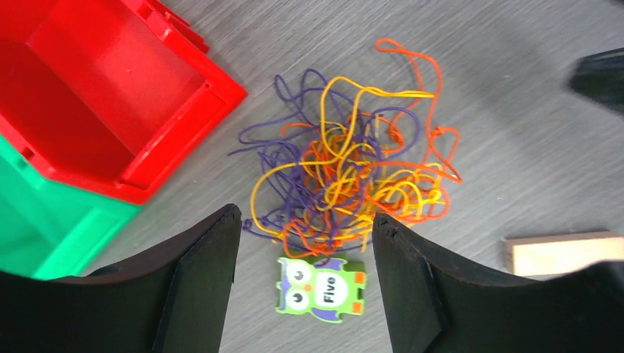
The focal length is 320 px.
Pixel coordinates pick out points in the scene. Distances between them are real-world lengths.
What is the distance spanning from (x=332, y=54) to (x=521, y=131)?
151mm

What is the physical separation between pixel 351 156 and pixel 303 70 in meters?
0.077

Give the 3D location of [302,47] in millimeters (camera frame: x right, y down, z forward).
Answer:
(-7, -99, 241)

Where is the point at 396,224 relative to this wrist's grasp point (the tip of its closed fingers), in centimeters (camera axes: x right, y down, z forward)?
(3.4, -0.1, -3.3)

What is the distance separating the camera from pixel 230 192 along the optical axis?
0.866ft

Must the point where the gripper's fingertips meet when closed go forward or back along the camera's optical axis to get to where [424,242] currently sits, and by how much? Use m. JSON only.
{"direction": "back", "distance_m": 0.050}

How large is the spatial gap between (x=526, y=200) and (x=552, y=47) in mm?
111

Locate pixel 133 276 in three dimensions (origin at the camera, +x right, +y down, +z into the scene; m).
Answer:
(-0.038, 0.021, 0.066)

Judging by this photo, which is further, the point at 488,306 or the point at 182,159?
the point at 182,159

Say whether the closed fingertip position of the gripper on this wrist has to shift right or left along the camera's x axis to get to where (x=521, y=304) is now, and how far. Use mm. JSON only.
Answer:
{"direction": "right", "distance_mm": 35}

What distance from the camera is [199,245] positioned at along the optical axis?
0.095 m

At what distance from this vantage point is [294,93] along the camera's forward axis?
0.247m

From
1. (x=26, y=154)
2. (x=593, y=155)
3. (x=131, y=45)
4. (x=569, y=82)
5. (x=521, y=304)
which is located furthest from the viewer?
(x=131, y=45)

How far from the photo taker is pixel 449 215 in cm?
24.8

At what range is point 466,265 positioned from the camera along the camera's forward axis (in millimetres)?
81

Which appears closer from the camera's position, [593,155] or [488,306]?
[488,306]

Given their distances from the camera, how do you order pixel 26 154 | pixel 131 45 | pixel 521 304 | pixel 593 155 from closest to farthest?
pixel 521 304 → pixel 26 154 → pixel 593 155 → pixel 131 45

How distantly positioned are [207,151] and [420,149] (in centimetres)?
16.9

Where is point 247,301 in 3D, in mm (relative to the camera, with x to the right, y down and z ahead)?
(-56, 109, 277)

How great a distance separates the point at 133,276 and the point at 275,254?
208 millimetres

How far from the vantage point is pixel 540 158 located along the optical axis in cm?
23.5

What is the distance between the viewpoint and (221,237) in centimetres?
11.6

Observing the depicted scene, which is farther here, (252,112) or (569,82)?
(252,112)

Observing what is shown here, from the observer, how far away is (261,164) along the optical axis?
0.257 m

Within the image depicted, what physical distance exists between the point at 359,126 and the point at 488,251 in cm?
14.2

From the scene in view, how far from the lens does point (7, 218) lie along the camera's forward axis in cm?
27.4

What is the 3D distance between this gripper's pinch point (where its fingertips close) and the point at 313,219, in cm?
8.7
